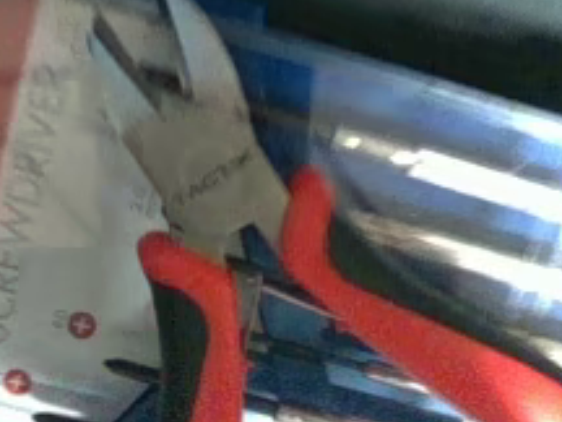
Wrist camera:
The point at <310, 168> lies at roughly 0.12 m from the camera.
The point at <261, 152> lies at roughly 0.12 m from the camera.
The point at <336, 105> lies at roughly 0.12 m from the camera.
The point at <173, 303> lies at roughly 0.11 m from the camera.
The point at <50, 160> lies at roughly 0.12 m from the camera.
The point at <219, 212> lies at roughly 0.12 m from the camera.
